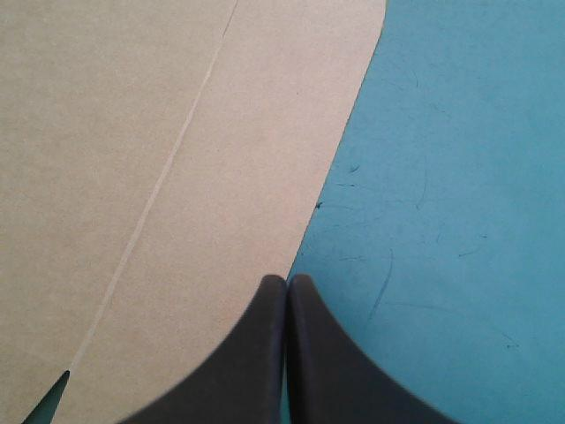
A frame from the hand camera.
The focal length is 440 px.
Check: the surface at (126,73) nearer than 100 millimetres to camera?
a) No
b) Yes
a
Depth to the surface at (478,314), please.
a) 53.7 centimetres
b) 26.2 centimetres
b
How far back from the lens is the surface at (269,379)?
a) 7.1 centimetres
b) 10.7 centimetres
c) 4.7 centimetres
a
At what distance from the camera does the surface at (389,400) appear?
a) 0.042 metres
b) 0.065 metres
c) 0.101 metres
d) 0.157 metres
b
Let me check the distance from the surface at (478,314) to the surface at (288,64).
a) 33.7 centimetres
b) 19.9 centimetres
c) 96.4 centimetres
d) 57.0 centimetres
b
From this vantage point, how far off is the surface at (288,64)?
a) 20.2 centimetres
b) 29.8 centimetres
b
